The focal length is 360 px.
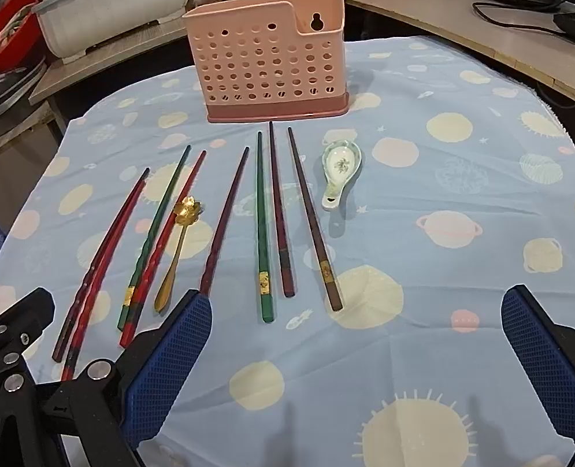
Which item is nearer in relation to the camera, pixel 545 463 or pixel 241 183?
pixel 545 463

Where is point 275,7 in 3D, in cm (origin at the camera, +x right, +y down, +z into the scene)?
(-2.2, -23.3, 32.2)

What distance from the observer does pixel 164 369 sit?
0.284ft

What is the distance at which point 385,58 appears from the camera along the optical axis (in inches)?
20.45

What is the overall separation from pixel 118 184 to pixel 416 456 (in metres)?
0.397

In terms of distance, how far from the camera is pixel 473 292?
0.739ft

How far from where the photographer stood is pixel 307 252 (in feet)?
0.920

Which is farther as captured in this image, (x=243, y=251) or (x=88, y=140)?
(x=88, y=140)

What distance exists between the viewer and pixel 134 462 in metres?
0.051

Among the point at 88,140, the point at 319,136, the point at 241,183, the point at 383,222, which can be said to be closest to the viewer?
the point at 383,222

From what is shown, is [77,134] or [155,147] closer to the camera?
[155,147]

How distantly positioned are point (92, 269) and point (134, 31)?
2.303 feet

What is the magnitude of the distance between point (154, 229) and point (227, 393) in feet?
0.574

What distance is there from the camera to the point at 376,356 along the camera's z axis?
21.1cm

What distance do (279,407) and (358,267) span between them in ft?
0.381

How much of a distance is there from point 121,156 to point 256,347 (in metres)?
0.332

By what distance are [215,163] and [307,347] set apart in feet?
0.774

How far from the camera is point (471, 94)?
0.399 m

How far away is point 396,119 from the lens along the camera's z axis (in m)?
0.384

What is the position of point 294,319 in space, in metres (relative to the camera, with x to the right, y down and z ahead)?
(0.003, 0.059, 0.242)

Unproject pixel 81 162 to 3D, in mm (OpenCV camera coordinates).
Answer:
(-302, -90, 450)

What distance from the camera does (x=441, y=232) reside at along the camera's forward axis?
0.268 meters

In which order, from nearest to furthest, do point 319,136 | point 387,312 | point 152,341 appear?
1. point 152,341
2. point 387,312
3. point 319,136
